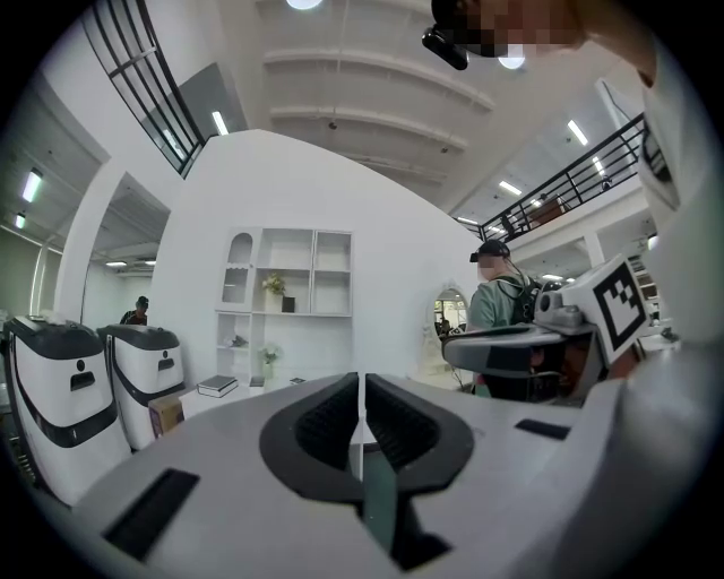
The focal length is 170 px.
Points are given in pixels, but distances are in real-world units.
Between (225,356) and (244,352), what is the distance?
16.6 centimetres

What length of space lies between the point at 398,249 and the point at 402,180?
16.096ft

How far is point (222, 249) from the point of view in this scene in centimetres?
126.2

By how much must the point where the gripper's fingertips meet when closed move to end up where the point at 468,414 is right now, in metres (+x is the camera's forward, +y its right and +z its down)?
(-0.058, 0.034, -0.004)

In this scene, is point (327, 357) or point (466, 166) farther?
point (466, 166)

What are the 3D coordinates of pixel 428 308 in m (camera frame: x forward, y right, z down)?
(1.565, 0.639, 0.181)

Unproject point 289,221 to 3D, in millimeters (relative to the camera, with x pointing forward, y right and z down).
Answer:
(1436, -662, -627)

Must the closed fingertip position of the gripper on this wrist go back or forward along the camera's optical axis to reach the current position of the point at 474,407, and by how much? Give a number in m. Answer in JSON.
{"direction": "back", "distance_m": 0.055}

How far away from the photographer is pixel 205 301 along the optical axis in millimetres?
1135

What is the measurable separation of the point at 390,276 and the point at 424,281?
0.361 meters

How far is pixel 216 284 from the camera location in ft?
3.889

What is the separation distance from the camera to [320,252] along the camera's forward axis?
1459 mm

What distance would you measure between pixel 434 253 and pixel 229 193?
7.460 feet

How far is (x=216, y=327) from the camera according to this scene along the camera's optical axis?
0.994 m

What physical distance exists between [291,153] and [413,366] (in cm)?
266.9

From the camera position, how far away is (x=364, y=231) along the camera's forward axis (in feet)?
5.117

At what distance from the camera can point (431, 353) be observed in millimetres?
1470

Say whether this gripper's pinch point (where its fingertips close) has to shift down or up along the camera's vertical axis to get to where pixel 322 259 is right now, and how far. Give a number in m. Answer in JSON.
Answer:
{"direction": "up", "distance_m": 0.313}

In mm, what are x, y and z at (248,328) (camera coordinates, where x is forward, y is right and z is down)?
(1244, -933, 325)

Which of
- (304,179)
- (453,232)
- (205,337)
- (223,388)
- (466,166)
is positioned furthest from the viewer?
(466,166)

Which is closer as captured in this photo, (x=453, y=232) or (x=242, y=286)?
(x=242, y=286)

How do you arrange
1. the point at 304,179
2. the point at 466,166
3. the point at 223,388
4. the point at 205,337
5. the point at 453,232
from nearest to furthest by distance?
the point at 223,388
the point at 205,337
the point at 304,179
the point at 453,232
the point at 466,166

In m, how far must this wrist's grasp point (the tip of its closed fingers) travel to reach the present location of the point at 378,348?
1.352

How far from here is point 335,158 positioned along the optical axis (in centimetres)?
171.7

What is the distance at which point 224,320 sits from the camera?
42.32 inches

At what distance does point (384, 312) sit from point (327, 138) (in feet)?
16.658

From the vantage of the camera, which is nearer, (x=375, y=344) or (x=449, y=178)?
(x=375, y=344)
